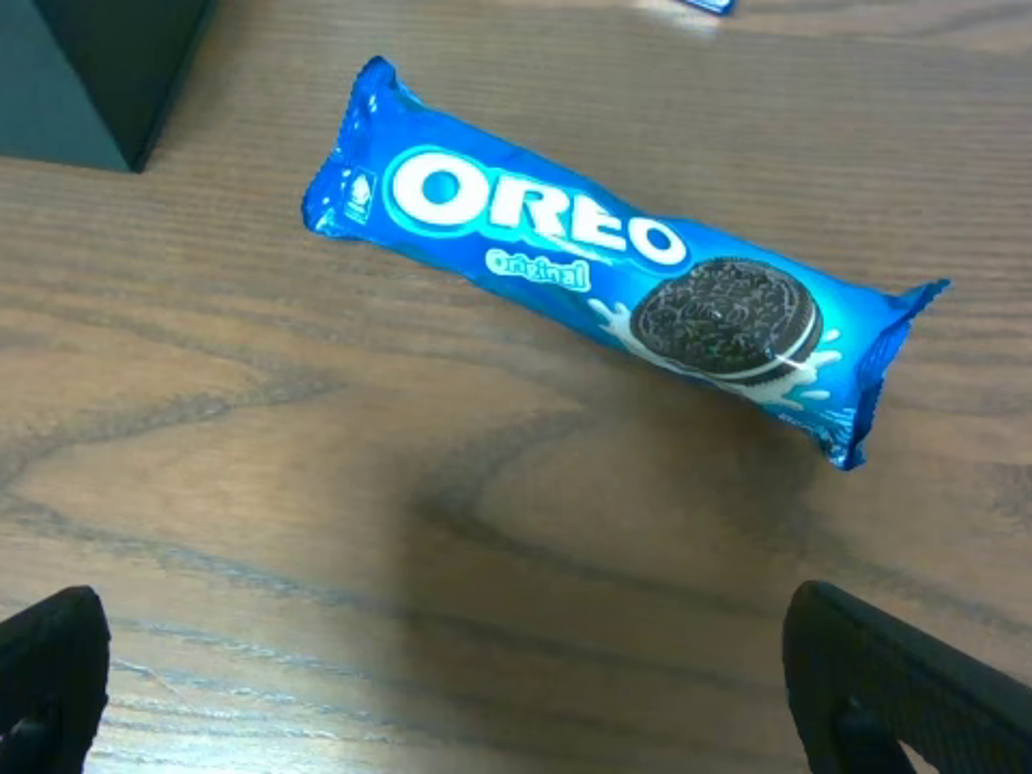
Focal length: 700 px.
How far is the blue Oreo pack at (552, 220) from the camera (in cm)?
19.9
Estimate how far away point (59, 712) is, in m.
0.09
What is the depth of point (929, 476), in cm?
20.9
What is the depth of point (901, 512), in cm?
20.5
